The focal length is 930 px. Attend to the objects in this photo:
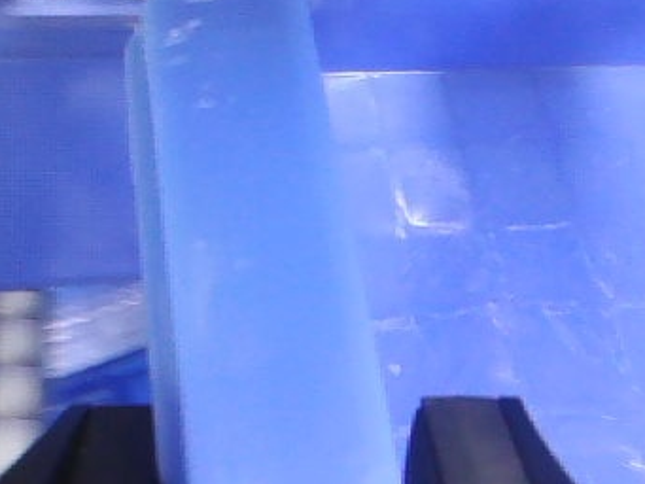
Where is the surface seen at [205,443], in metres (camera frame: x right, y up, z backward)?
(-0.012, -0.021, -0.097)

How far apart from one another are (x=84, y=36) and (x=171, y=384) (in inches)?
12.27

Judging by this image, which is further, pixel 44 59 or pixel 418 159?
pixel 44 59

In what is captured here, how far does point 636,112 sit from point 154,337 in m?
0.266

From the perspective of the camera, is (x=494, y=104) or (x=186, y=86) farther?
(x=494, y=104)

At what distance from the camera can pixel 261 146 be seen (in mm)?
117

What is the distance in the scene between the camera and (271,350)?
105 mm

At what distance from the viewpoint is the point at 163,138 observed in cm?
11.7

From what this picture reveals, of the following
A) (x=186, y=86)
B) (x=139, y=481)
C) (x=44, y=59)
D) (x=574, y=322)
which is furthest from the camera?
(x=44, y=59)

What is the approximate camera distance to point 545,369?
0.287m

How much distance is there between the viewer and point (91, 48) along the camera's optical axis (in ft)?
1.268

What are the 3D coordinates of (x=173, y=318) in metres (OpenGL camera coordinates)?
(-0.017, -0.009, -0.105)

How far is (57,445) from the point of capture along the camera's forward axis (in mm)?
101

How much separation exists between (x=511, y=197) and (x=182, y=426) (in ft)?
0.749

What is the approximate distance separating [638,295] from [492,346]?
0.175ft

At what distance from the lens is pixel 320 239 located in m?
0.115

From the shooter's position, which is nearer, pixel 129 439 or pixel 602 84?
pixel 129 439

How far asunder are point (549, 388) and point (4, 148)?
10.77 inches

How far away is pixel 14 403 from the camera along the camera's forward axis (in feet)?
1.733

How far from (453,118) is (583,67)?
5.6 centimetres

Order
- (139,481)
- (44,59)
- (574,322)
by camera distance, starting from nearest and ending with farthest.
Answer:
(139,481), (574,322), (44,59)

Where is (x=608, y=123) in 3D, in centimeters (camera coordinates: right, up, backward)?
(9.9, 4.1, -32.9)

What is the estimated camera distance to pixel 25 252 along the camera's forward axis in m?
0.482
